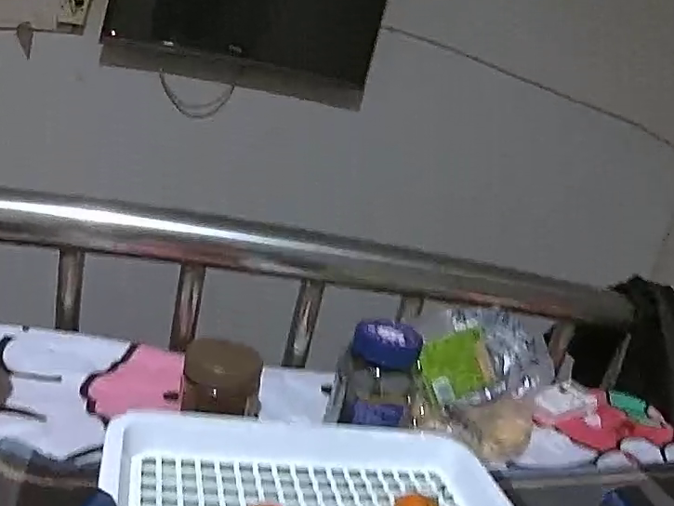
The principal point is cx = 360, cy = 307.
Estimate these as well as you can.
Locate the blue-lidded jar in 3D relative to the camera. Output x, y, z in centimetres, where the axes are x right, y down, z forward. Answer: 1.4, 5.5, 49.6
